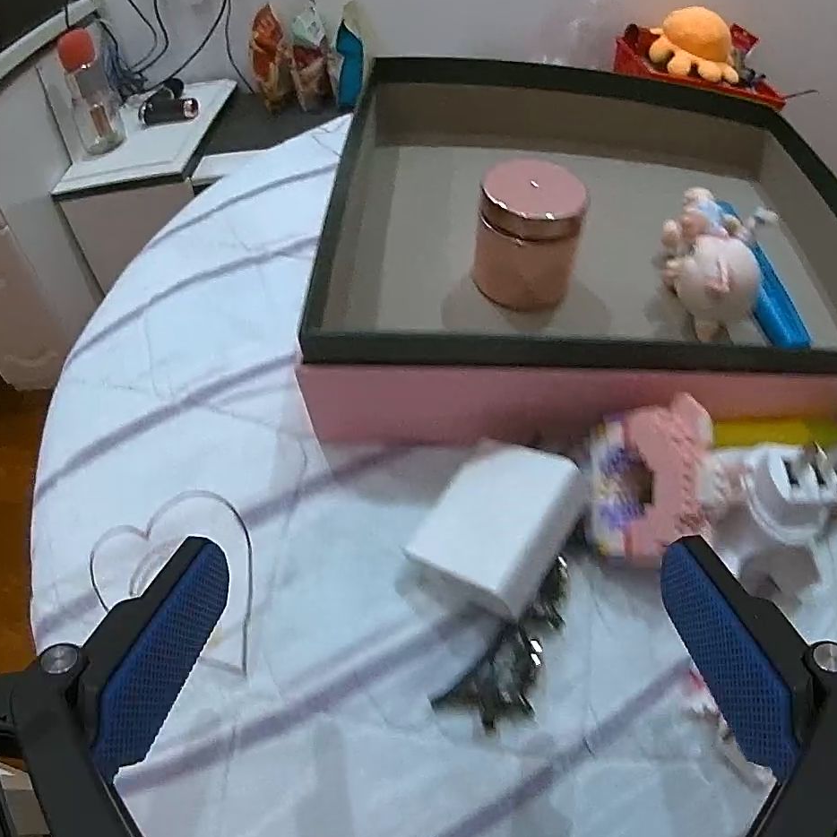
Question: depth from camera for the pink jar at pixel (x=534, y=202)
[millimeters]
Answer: 211 millimeters

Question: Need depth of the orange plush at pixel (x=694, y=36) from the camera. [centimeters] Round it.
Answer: 82 centimeters

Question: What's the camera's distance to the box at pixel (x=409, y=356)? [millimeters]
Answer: 171 millimeters

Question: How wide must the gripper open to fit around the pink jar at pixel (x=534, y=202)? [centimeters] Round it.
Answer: 4 centimeters

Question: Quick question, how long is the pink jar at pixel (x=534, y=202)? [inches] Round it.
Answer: 3 inches

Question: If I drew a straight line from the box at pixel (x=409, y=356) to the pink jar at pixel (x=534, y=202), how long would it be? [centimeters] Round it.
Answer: 9 centimeters

